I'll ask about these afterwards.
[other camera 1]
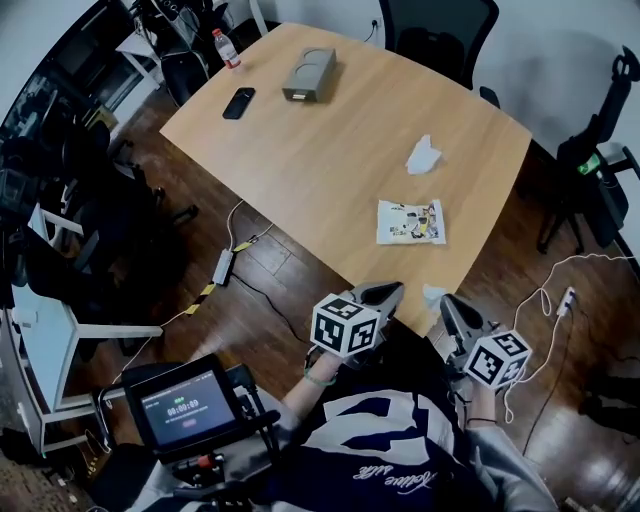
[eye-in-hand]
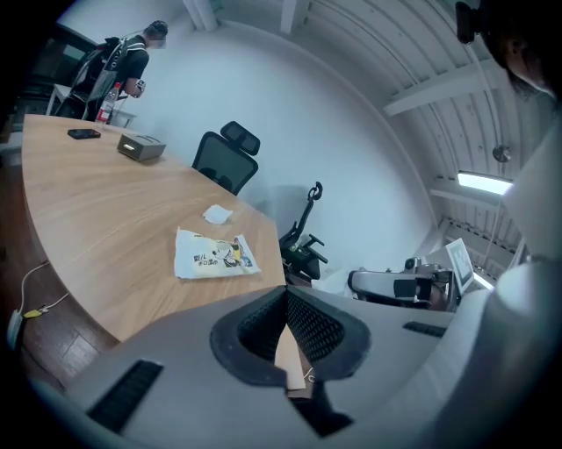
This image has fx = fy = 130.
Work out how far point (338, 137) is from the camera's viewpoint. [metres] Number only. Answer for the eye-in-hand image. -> 1.42
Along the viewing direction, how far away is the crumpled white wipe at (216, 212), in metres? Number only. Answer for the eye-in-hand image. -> 0.42
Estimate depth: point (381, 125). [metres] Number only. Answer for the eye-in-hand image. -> 1.37
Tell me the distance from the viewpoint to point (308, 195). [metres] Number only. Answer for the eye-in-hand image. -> 1.41
